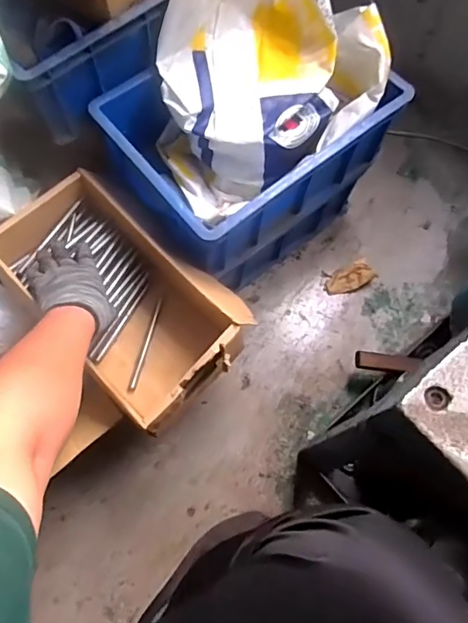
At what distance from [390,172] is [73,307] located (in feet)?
2.472

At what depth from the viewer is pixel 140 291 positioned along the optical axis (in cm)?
80.4

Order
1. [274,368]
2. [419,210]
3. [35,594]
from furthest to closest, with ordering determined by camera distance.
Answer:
1. [419,210]
2. [274,368]
3. [35,594]

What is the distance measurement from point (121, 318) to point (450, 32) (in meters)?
0.859

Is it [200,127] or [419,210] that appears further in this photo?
[419,210]

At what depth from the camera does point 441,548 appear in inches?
30.20

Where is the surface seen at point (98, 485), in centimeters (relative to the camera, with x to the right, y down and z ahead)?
(-22.1, 28.1, 81.0)

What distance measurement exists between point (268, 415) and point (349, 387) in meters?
0.150

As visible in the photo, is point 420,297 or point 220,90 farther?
point 420,297

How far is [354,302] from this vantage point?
0.953 m

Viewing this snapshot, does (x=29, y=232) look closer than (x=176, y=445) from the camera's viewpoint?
Yes

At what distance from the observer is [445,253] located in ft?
3.300

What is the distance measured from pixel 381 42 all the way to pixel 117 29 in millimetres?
370

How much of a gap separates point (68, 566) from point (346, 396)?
1.718 feet

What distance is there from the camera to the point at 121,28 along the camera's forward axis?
68.0 cm

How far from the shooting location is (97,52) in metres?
0.679

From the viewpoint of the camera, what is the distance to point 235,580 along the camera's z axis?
1.387 feet

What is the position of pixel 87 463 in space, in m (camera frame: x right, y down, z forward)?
(-0.242, 0.250, 0.819)

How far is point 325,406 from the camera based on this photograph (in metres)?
0.882

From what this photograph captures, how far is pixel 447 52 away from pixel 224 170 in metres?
0.603

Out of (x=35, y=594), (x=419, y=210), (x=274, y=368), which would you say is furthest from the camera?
(x=419, y=210)

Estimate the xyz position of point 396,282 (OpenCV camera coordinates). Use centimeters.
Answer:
(29.9, -5.4, 97.7)

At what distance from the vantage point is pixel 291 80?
764 millimetres
